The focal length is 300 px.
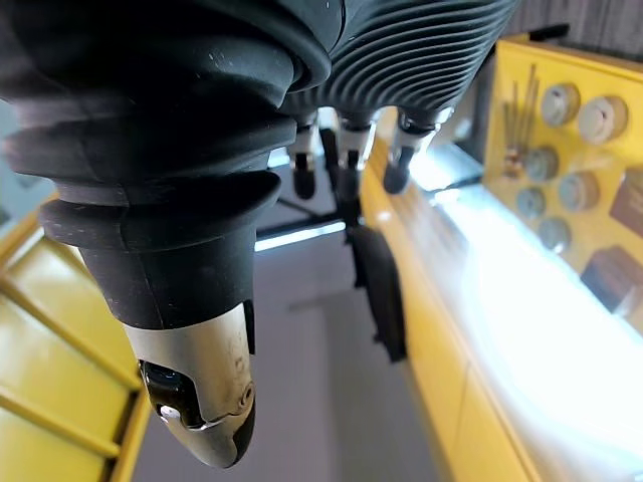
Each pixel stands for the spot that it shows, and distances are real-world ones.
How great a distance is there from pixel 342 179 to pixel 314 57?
12.1 centimetres

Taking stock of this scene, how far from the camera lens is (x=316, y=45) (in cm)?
6.0

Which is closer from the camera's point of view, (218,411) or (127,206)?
(127,206)

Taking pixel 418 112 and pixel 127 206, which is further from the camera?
pixel 418 112

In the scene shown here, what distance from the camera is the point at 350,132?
0.156 metres

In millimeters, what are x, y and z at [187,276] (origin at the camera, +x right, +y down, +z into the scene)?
(-25, 5, 61)

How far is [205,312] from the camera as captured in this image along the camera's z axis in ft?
0.215

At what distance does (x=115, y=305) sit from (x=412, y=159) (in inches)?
5.96

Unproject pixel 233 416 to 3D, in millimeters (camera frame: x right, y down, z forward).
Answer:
(-20, 41, 77)

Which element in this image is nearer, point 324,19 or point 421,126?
point 324,19

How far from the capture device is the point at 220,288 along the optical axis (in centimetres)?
6.5

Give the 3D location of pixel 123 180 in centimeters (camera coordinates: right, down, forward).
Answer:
(-3.1, -1.2, 5.1)

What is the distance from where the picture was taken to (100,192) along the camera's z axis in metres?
0.054

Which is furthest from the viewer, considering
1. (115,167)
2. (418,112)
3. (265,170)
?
(418,112)

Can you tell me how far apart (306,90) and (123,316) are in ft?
0.267

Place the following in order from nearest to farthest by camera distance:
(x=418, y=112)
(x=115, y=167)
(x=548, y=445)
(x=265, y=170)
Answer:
(x=115, y=167) < (x=265, y=170) < (x=418, y=112) < (x=548, y=445)

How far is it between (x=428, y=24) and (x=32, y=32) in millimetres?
85

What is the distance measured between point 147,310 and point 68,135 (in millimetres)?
35

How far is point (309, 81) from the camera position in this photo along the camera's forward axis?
7.1cm

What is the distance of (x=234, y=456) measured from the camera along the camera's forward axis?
3.27 inches

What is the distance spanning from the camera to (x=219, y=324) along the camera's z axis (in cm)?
6.8

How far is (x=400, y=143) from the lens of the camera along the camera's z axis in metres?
0.156
